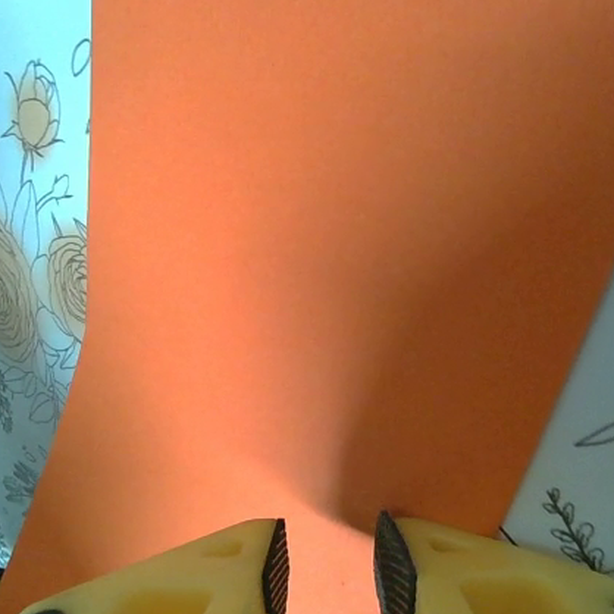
Please estimate the fingertips' distance from the orange sheet at (367, 178). (Unit: centimetres) Just the number. 5.8
